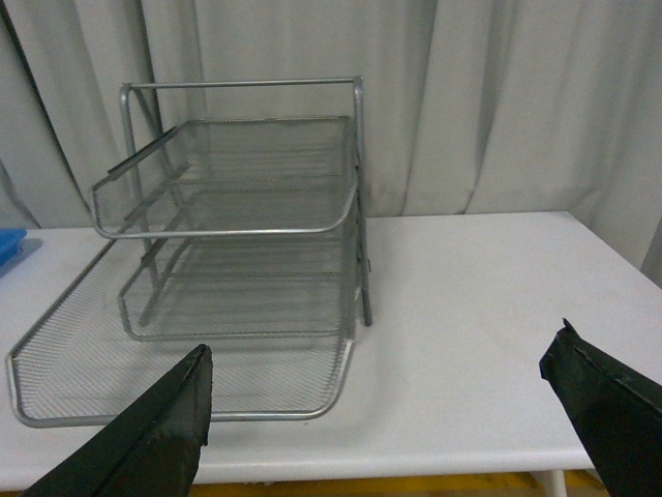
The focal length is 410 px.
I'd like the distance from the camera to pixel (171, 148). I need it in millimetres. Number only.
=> 621
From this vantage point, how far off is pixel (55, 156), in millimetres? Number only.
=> 674
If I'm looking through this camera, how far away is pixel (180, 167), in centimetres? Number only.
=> 63.7
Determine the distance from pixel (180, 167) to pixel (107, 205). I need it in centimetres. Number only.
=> 22.9
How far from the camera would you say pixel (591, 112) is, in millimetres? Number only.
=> 622
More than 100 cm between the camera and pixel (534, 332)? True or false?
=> false
